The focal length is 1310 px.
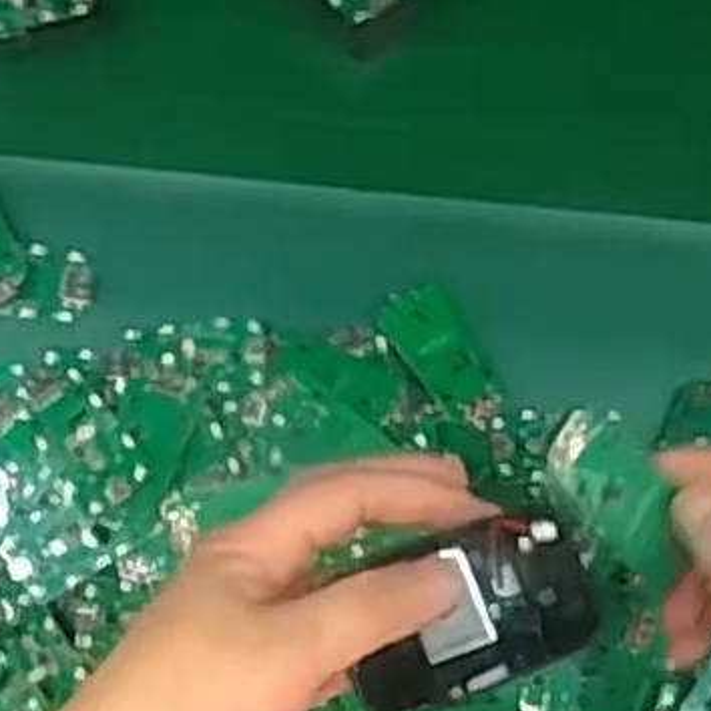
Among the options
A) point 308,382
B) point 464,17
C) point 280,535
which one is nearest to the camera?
point 280,535

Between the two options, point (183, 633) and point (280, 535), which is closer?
point (183, 633)

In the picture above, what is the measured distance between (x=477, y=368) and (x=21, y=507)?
192mm

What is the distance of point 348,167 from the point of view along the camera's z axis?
3.315 feet

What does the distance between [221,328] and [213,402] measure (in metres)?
0.033

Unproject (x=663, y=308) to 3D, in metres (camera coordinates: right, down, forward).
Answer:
(0.132, -0.020, 0.560)

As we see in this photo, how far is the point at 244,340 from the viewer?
53.2cm

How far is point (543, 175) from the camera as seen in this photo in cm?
100.6

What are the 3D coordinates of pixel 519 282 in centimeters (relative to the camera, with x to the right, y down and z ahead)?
(7.0, -3.1, 56.0)

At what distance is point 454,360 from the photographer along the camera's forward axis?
54.5 cm

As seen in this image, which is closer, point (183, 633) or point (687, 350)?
point (183, 633)

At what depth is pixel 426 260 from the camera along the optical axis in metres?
0.553

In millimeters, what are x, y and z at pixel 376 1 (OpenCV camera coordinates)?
(9, -146, 549)

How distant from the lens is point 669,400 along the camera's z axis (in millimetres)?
562

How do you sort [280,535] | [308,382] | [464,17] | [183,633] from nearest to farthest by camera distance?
[183,633] < [280,535] < [308,382] < [464,17]

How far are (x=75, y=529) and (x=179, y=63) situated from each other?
0.570 metres

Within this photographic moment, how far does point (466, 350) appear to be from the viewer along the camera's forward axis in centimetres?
54.6

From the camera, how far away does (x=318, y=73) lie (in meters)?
0.984

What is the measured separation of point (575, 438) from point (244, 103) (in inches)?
25.86

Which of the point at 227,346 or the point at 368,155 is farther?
the point at 368,155

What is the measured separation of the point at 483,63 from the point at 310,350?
510 millimetres

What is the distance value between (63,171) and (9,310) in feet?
0.204

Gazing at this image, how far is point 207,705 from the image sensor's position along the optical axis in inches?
12.39
